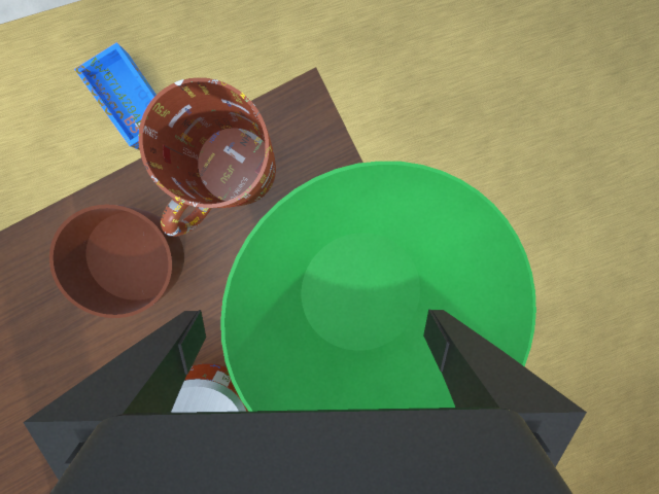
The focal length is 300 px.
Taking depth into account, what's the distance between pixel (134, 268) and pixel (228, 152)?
13.0 centimetres
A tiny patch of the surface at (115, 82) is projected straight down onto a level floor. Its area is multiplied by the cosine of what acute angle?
0 deg
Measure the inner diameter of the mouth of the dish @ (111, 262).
8.3 centimetres
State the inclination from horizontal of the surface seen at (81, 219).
86 deg
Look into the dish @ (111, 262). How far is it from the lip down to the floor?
3.1 centimetres
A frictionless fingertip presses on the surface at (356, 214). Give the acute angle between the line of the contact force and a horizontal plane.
35 deg
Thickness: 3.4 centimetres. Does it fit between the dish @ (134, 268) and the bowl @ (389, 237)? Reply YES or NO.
YES
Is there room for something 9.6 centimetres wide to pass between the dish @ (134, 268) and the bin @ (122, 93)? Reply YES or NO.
NO
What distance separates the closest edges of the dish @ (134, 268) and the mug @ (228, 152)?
1.4 centimetres
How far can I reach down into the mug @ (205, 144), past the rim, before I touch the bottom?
8.3 centimetres
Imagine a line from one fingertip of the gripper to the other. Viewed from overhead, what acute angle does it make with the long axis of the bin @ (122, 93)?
57 deg
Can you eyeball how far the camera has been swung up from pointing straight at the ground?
8 deg
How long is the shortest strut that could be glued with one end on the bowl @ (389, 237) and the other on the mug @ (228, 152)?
1.5 centimetres
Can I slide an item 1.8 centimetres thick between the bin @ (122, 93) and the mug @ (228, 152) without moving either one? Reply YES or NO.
YES
